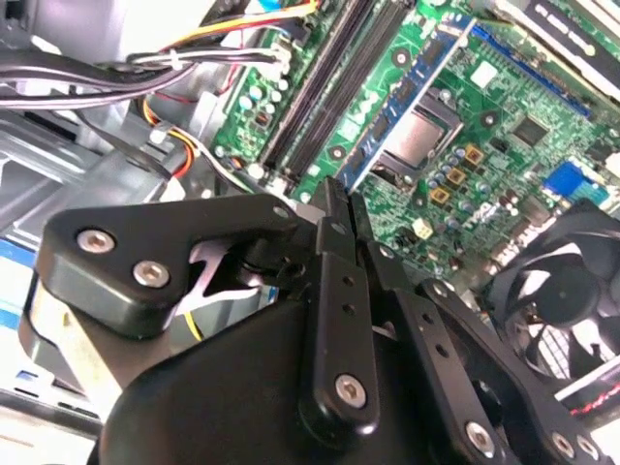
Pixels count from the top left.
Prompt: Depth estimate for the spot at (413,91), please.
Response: 16.6 cm.

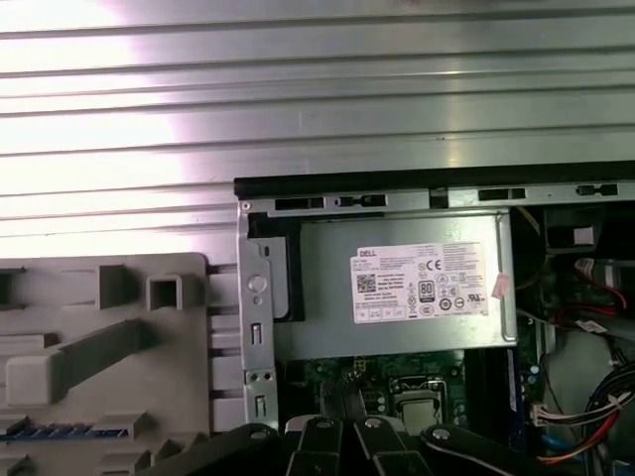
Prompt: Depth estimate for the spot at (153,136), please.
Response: 37.8 cm.

